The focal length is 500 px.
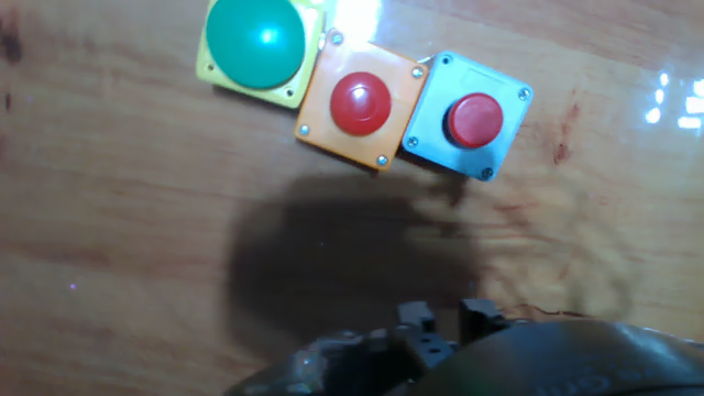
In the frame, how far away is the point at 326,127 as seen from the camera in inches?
13.53

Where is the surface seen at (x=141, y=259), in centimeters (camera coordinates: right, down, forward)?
(-18.4, 4.9, 42.2)

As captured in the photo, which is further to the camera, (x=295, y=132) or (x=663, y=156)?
(x=663, y=156)

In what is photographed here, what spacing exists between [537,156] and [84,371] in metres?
0.44

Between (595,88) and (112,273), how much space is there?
0.43 metres

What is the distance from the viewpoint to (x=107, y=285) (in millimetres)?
425

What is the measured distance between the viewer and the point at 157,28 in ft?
1.26

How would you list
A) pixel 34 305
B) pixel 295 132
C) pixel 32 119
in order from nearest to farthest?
pixel 295 132 < pixel 32 119 < pixel 34 305

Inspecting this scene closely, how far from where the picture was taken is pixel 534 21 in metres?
0.40

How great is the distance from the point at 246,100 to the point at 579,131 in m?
0.28

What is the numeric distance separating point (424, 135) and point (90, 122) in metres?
0.26

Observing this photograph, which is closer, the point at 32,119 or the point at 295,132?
the point at 295,132

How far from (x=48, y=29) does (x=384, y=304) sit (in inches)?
13.68

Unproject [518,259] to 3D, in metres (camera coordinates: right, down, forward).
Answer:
(0.141, 0.051, 0.442)

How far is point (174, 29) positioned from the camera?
386 millimetres

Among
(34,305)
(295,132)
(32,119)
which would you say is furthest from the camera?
(34,305)

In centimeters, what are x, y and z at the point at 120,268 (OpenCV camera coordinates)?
(-20.2, 5.7, 42.3)

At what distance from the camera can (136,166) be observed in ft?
1.33

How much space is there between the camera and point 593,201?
435 millimetres

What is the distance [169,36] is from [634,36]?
371 millimetres

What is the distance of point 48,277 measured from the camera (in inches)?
16.58

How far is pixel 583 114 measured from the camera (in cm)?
41.8
